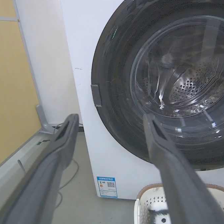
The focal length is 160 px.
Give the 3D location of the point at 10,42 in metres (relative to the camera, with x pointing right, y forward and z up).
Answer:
(-0.556, 0.877, 0.383)

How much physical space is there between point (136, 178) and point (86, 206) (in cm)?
25.7

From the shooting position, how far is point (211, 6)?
1.020 feet

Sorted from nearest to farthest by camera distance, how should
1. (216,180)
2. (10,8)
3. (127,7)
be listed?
(127,7) < (216,180) < (10,8)

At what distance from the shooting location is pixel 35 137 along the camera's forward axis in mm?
1117

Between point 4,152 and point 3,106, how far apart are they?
0.251 meters

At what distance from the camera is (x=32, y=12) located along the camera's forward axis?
2.993ft

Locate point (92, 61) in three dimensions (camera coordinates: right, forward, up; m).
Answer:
(-0.052, 0.418, 0.129)

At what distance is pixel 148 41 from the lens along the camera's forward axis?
383 mm

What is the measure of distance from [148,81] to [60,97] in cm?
80.7

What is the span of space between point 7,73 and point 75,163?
0.612m

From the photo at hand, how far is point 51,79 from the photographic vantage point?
3.522 feet

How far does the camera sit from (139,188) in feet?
1.918

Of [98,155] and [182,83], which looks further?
[98,155]

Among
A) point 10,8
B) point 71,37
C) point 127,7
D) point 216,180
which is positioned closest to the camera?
point 127,7

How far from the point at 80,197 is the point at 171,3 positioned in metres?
0.743

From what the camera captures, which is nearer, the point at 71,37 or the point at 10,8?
the point at 71,37

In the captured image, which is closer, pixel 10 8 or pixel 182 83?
pixel 182 83

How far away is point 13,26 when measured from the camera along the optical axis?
88.9 cm

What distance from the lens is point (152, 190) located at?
522 millimetres

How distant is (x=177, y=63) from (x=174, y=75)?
0.111 ft

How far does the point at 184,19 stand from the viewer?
1.135 ft

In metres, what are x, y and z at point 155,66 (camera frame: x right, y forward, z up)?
(0.114, 0.429, 0.122)
